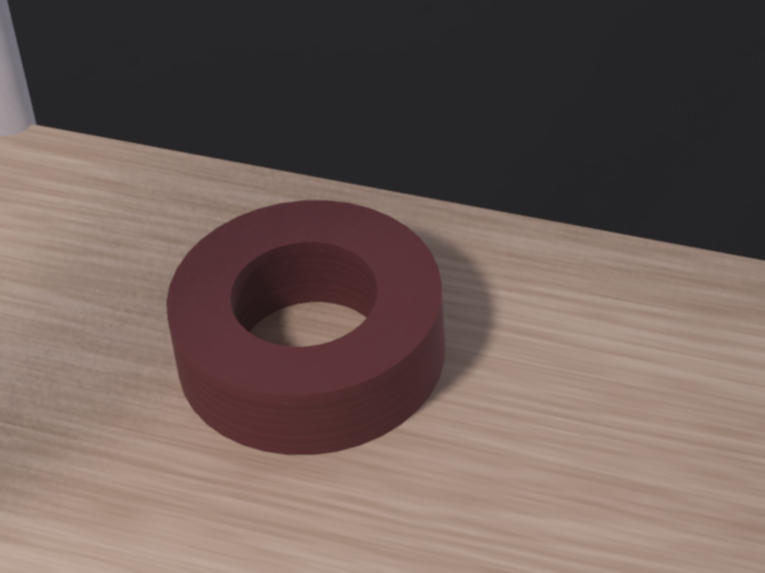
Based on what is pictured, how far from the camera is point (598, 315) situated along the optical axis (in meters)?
0.454

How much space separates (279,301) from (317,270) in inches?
0.48

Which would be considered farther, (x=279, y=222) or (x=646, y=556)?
(x=279, y=222)

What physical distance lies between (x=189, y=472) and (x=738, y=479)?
11.5 cm

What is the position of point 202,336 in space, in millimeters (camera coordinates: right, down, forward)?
(-38, 11, 430)

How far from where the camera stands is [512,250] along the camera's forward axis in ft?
1.545

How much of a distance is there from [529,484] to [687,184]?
1.798ft

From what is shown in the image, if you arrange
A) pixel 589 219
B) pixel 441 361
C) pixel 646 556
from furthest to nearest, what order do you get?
pixel 589 219 > pixel 441 361 > pixel 646 556

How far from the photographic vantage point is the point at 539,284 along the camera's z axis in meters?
0.463

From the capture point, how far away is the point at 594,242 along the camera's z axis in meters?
0.471

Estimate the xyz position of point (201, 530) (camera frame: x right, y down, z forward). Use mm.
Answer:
(-37, 50, 417)

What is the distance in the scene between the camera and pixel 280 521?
0.418m

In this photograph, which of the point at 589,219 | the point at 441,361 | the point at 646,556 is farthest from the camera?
the point at 589,219

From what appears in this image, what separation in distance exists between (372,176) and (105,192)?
0.479 metres

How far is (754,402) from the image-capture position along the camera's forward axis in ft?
1.421

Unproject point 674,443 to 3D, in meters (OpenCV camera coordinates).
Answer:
(0.062, 0.033, 0.426)

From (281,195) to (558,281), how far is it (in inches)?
2.87

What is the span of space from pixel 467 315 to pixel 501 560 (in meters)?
0.069

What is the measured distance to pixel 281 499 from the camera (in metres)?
0.422

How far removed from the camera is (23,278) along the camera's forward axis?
47.4cm

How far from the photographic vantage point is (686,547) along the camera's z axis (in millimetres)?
407

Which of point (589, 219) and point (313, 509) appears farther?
point (589, 219)
